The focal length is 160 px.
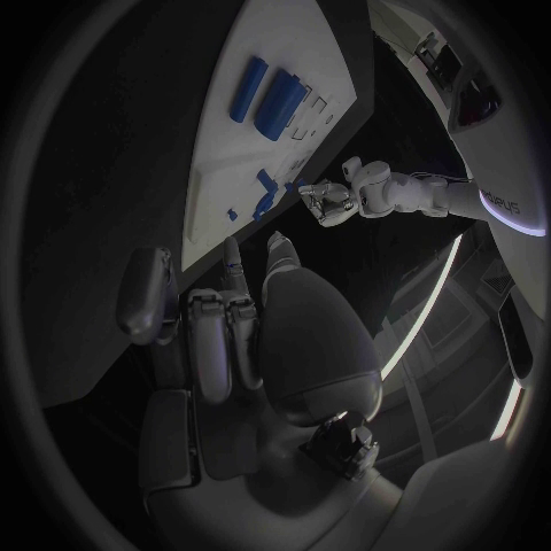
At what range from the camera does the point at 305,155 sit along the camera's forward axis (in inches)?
13.92

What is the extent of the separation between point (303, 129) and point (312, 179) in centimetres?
57.0

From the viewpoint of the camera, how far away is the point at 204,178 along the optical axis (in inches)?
5.61

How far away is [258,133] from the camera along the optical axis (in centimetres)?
17.0

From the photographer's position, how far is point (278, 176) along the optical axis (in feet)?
1.09

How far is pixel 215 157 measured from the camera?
0.490 ft

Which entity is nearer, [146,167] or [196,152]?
[146,167]

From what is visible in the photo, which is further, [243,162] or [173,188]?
[243,162]

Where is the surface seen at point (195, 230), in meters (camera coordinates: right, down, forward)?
(-0.110, -0.053, 0.204)

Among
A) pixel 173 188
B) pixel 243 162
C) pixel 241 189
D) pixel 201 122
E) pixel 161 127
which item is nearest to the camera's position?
pixel 161 127

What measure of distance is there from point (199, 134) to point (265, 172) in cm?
13.4

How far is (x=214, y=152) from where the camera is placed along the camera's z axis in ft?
0.46

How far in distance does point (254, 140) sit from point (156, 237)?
166mm

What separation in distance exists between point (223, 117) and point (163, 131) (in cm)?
5.8

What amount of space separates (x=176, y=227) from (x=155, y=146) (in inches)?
4.62

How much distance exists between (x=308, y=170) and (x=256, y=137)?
1.314 feet

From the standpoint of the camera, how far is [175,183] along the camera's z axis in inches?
5.42

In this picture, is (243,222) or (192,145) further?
(243,222)

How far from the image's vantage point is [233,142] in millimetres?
152

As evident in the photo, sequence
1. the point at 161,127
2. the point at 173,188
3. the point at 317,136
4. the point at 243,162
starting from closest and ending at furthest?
the point at 161,127 < the point at 173,188 < the point at 243,162 < the point at 317,136

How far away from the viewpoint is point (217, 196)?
189 millimetres

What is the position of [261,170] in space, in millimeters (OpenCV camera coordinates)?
(-17, -136, 226)

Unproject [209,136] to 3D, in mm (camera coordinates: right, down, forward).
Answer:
(-61, -110, 120)
